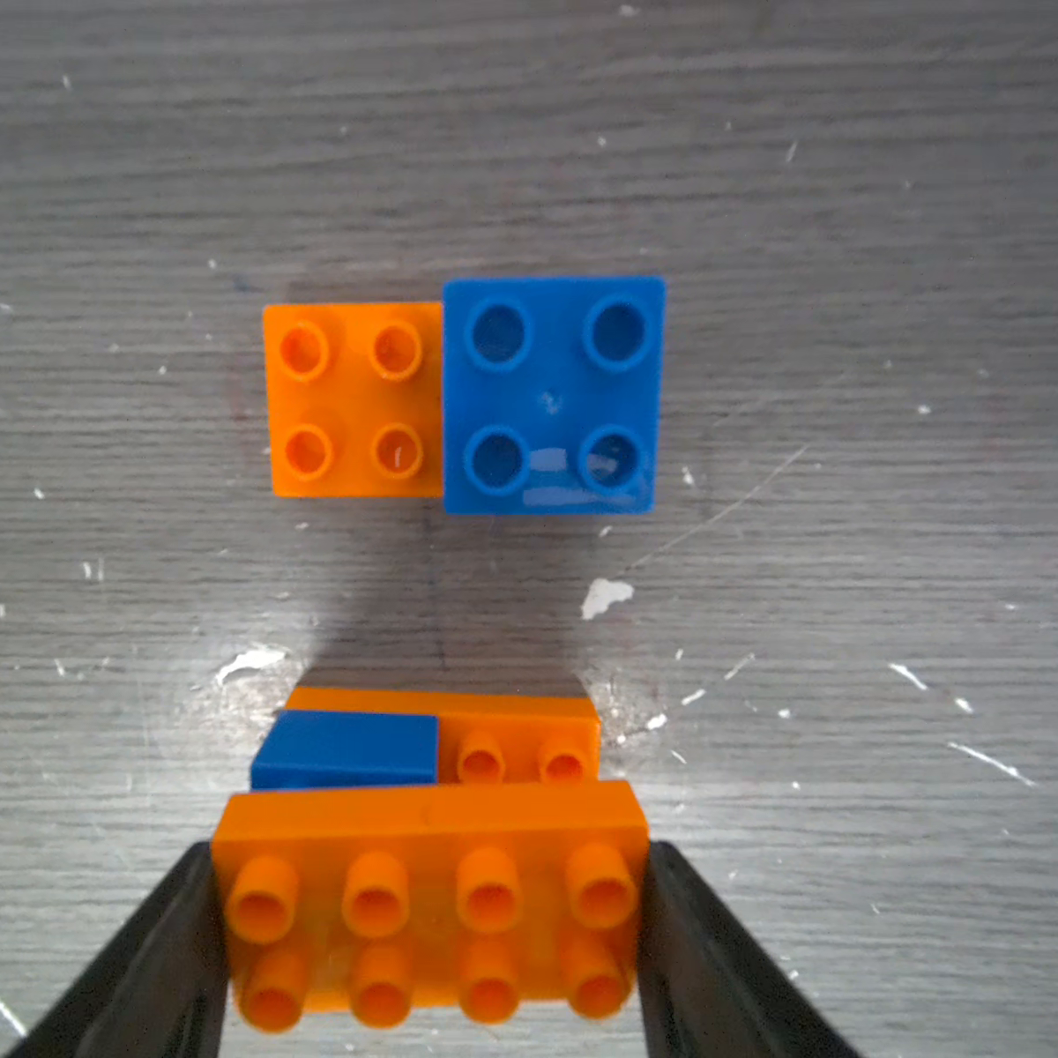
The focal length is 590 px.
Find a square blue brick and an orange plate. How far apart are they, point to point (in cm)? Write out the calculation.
Square blue brick: at (554, 346), depth ~ 8.2 cm
Orange plate: at (353, 358), depth ~ 10.3 cm
Gap across the image ~ 3.1 cm
Depth gap = 10.3 - 8.2 = 2.1 cm
Distance = sqrt(gap across the image**2 + depth gap**2) = sqrt(3.1**2 + 2.1**2) = 3.7 cm
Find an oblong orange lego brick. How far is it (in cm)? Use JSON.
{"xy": [506, 736], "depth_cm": 11.3}
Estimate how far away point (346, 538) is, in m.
0.119
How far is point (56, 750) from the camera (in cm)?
13.0
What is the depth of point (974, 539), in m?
0.115
